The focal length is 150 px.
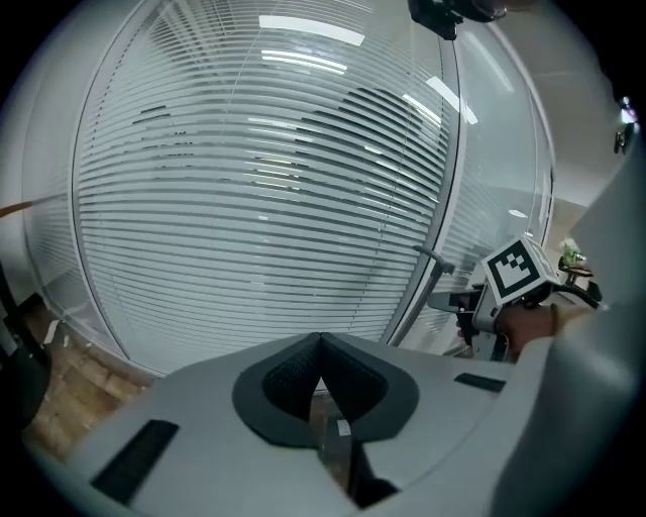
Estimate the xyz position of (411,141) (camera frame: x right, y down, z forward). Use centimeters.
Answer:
(20.5, -26.8, 26.7)

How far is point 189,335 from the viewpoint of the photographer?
31.8 centimetres

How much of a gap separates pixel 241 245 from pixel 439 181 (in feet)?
1.64

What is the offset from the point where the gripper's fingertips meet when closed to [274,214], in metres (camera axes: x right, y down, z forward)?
(-0.097, -0.137, 0.163)

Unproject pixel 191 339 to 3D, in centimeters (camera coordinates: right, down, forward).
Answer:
(-37.0, 23.0, 32.4)

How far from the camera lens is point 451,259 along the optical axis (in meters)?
0.41

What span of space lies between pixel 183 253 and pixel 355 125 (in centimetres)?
43.5

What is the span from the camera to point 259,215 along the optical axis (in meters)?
0.27

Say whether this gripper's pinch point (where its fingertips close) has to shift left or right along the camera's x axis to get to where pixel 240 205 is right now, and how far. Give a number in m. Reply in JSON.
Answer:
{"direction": "left", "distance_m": 0.156}

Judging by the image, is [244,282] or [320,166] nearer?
[320,166]

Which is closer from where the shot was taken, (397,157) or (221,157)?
(221,157)

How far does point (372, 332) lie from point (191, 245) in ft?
1.85

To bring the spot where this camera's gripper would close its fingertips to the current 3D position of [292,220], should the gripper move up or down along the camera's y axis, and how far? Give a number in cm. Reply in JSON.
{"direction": "up", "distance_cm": 12.8}

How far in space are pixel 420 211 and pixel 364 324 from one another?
0.36m

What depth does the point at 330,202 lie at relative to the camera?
288 millimetres

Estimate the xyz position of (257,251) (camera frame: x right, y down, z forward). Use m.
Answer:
(-0.127, -0.015, 0.291)

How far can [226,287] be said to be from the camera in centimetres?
30.0

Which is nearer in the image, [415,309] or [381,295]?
[415,309]

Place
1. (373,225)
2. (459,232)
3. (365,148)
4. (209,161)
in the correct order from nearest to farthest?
(209,161) → (365,148) → (373,225) → (459,232)

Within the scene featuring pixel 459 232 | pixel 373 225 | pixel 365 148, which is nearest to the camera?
pixel 365 148

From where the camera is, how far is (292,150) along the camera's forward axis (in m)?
0.24

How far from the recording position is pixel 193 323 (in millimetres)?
309

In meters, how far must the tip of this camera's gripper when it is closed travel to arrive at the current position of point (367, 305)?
0.34

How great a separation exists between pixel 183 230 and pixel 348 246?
34.7 cm

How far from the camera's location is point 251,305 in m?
0.33

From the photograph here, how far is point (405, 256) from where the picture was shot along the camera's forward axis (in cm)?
38.3

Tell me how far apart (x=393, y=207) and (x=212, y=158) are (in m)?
0.38
